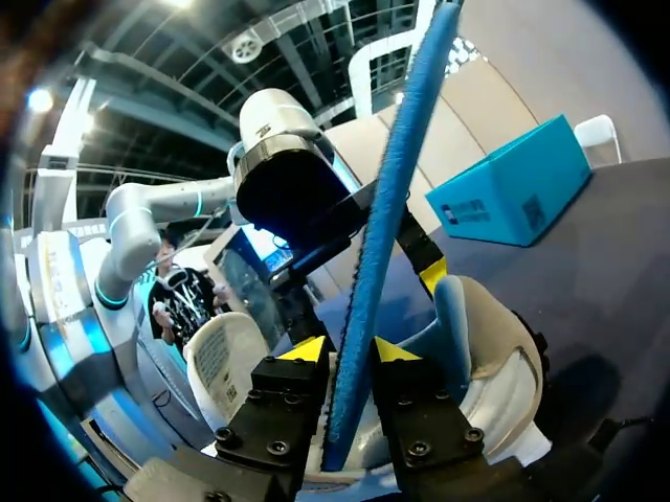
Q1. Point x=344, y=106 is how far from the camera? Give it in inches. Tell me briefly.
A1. From where the picture was taken, point x=344, y=106 is about 176.0 inches away.

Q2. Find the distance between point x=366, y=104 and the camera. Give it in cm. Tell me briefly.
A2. From where the picture was taken, point x=366, y=104 is about 442.5 centimeters away.

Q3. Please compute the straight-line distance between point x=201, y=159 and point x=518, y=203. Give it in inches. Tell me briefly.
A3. From point x=201, y=159 to point x=518, y=203 it is 217.2 inches.

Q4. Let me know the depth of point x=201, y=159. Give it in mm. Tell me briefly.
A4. The depth of point x=201, y=159 is 3814 millimeters.

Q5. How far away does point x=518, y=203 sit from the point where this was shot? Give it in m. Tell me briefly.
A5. Point x=518, y=203 lies at roughly 0.246 meters from the camera.

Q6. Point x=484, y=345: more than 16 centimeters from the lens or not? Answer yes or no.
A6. no

